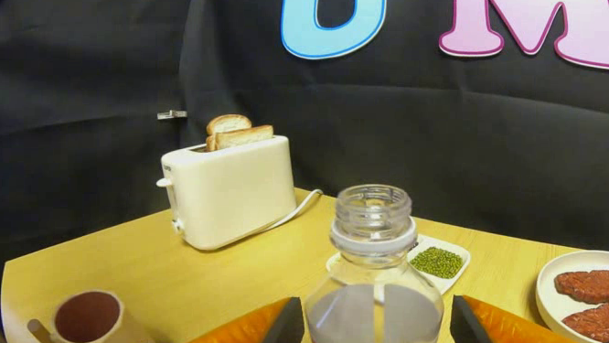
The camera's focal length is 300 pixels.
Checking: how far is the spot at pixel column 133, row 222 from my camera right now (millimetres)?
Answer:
632
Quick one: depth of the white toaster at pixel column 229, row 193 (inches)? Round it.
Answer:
18
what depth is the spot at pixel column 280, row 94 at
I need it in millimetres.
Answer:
731
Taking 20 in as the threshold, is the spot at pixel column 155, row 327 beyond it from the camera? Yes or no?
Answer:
No
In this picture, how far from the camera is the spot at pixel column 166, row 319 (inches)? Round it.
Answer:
11
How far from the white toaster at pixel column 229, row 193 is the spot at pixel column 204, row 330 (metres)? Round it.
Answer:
0.24
